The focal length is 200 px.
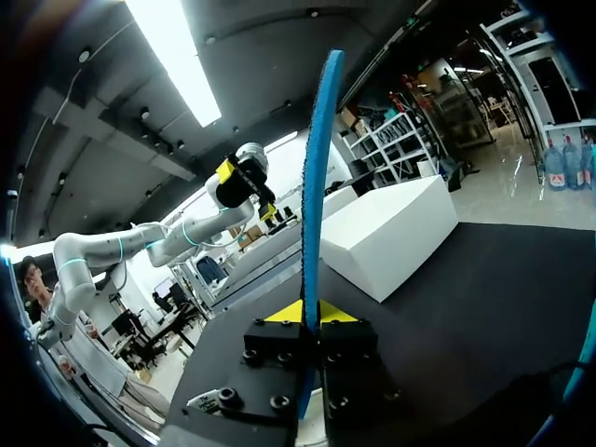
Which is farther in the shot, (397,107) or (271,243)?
(397,107)

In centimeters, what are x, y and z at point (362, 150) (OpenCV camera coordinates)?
(133.0, -207.7, 474.3)

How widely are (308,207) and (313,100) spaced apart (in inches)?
229.05

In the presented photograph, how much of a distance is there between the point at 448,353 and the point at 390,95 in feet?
11.02

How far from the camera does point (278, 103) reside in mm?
4141

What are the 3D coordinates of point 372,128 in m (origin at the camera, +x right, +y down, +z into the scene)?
(1.221, -2.047, 3.490)

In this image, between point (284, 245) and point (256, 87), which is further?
point (256, 87)

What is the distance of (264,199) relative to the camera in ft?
1.18

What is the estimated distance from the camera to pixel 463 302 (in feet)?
0.74

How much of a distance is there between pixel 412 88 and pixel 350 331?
11.345ft

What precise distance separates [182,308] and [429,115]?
4308 mm

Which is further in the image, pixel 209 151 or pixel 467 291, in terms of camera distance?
pixel 209 151

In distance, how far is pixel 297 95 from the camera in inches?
163.63

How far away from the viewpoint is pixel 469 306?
0.690ft

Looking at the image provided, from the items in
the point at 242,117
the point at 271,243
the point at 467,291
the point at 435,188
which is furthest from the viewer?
the point at 242,117

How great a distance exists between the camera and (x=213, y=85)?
221.9 centimetres

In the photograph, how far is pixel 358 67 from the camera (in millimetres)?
2920

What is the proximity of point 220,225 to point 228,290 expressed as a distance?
0.87 m

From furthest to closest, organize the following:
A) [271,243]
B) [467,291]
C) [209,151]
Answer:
[209,151] → [271,243] → [467,291]

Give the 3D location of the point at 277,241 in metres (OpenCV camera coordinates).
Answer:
(-0.352, 0.124, 1.941)

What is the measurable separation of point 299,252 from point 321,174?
1.09 meters

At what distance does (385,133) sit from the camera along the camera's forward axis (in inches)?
128.19

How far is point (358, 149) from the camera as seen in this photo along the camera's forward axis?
15.574 feet
